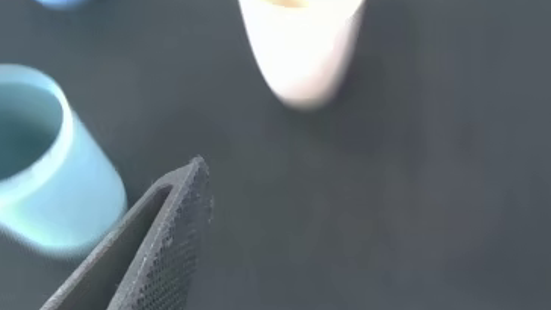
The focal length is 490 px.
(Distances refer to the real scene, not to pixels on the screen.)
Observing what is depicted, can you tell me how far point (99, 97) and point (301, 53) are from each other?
0.535 feet

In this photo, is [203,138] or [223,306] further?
[203,138]

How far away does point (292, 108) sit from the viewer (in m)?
0.38

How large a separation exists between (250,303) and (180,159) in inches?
4.55

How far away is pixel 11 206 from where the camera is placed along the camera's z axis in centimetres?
26.4

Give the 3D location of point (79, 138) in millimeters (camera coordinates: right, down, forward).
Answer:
(-101, -8, 278)

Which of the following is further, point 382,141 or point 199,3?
point 199,3

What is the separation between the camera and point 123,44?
0.42m

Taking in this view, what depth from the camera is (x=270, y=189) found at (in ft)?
1.14

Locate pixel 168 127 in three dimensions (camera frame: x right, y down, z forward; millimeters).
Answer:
(-75, -19, 377)

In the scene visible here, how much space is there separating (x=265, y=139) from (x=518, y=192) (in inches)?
7.43

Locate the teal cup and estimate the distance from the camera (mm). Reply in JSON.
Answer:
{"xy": [11, 156], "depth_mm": 327}

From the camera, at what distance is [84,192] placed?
29.4 centimetres

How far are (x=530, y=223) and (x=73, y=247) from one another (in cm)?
30.6

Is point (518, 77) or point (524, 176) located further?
point (518, 77)

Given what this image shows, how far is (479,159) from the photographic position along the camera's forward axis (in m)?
0.35

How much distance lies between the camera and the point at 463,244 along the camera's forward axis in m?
0.32

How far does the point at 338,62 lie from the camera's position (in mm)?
345
